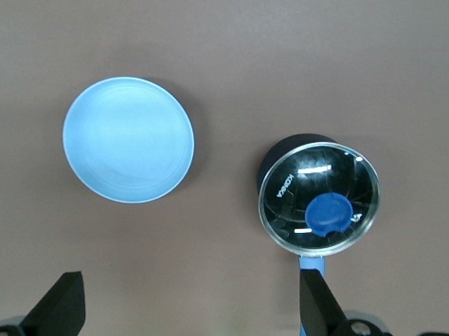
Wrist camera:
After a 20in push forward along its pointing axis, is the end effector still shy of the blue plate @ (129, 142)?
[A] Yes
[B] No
B
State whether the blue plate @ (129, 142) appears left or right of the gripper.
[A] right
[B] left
B
